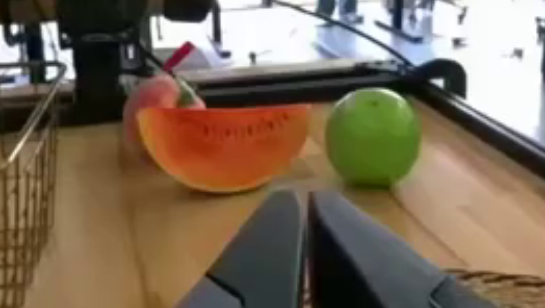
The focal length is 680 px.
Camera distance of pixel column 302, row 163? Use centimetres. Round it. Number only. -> 63
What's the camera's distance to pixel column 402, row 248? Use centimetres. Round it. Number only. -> 8
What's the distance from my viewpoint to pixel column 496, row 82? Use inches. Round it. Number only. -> 169
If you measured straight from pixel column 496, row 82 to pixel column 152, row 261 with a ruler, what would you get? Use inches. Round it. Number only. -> 163
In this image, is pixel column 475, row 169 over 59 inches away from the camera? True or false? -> false
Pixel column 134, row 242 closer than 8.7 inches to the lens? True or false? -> false
